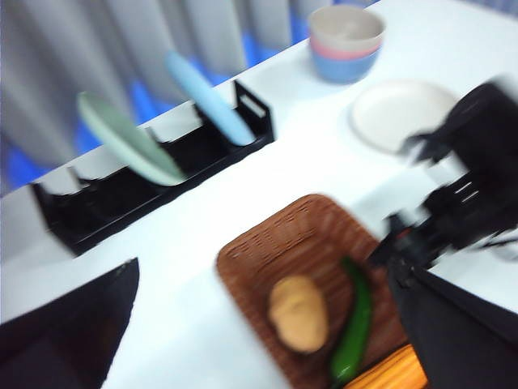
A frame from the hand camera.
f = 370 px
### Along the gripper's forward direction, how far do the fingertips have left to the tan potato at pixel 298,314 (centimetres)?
23.1 centimetres.

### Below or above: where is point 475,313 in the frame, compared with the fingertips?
Below.

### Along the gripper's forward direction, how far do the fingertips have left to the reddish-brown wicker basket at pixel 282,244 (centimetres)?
36.6 centimetres.

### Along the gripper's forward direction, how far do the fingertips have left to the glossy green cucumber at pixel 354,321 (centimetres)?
24.9 centimetres.

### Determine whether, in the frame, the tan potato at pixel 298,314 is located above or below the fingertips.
Below.

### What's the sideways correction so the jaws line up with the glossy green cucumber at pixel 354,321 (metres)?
Right by 0.108 metres.

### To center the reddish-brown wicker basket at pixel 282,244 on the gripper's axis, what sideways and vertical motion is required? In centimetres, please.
Right by 2.6 centimetres / down by 18.5 centimetres.

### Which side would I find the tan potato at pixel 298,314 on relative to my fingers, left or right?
Right.

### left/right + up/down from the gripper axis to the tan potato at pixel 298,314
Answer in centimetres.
Right by 3.8 centimetres / down by 20.4 centimetres.

